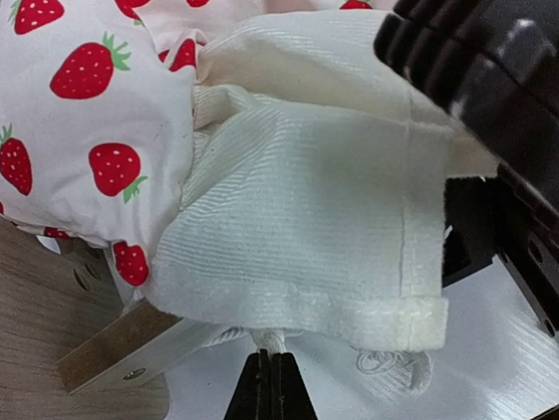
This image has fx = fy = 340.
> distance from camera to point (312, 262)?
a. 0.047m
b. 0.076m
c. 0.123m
b
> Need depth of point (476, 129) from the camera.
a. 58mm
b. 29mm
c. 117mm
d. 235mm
b
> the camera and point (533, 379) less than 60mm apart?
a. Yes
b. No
b
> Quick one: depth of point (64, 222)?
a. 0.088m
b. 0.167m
a
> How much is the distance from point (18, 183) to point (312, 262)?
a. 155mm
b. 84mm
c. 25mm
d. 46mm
b
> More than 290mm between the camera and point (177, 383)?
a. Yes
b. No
b
